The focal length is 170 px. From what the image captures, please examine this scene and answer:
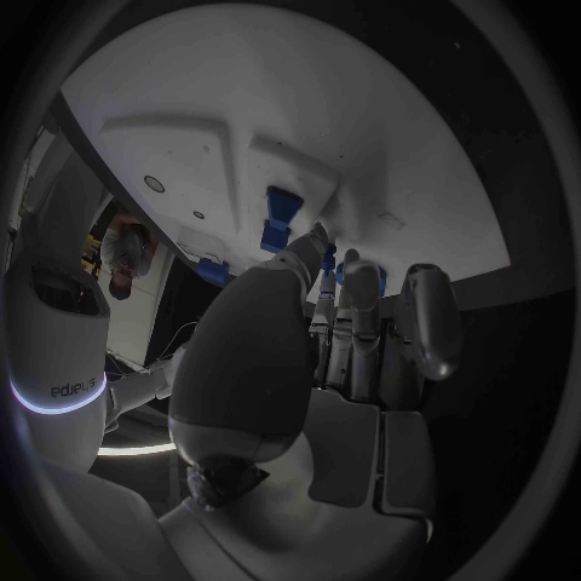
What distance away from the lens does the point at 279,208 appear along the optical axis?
8.1 centimetres

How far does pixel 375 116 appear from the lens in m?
0.041

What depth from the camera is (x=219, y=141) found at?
6.2 cm

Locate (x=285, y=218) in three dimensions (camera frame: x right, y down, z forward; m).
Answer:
(-0.004, -0.030, 0.082)

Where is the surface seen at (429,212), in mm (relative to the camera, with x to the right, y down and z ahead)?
(69, -32, 63)

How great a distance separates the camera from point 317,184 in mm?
70

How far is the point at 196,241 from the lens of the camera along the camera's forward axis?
6.93 inches

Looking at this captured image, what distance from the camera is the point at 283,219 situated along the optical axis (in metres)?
0.082

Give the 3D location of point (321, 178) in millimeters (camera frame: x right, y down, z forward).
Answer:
(13, -42, 70)

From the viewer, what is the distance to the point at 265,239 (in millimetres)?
108

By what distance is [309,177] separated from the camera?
6.9cm

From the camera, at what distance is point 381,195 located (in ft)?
0.227
